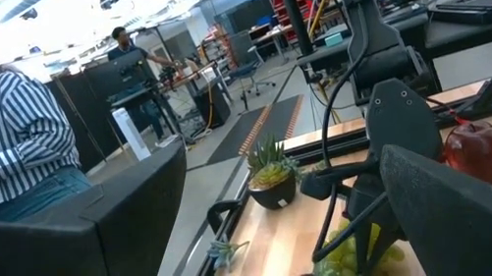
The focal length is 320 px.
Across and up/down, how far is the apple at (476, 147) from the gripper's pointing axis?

Right 29.0 centimetres, down 15.0 centimetres

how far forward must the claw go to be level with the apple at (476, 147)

Approximately 28.7 centimetres

